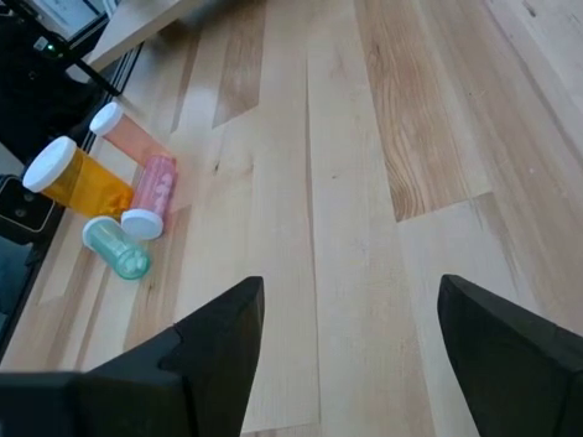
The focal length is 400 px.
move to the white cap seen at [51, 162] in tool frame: 0.193 m left, 0.000 m up, 0.176 m forward
